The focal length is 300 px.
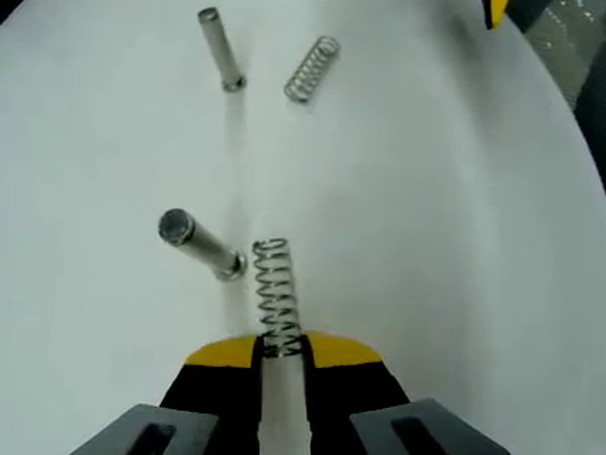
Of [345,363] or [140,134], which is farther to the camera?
[140,134]

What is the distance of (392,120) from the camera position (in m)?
0.158

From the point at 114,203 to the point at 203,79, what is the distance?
0.103 metres

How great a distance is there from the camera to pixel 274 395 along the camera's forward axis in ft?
0.393

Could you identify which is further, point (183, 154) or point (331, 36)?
point (331, 36)

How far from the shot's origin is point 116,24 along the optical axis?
0.229 metres

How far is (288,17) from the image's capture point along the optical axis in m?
0.196

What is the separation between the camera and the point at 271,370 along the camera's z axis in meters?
0.124

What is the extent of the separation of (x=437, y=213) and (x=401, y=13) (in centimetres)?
17.2

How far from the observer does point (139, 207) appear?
15.3 centimetres

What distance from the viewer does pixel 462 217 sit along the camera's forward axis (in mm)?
138

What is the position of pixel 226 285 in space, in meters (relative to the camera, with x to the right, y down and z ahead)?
(-0.035, 0.028, 0.137)

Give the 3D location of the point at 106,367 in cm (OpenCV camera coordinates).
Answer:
(-10.2, 8.0, 12.5)

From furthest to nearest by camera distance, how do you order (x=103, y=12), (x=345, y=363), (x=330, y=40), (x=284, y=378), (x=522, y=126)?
(x=103, y=12) > (x=330, y=40) > (x=522, y=126) > (x=284, y=378) > (x=345, y=363)

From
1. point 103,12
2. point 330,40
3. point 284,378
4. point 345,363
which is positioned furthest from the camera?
point 103,12

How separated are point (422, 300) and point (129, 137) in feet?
0.649

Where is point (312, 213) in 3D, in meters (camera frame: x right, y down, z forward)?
(0.005, -0.007, 0.145)

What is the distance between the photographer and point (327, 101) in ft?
0.541

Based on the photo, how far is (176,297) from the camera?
5.36 inches

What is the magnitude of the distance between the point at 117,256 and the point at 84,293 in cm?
3.3

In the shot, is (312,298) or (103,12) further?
(103,12)

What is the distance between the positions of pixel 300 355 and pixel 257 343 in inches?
1.00

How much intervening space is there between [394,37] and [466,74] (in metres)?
0.059
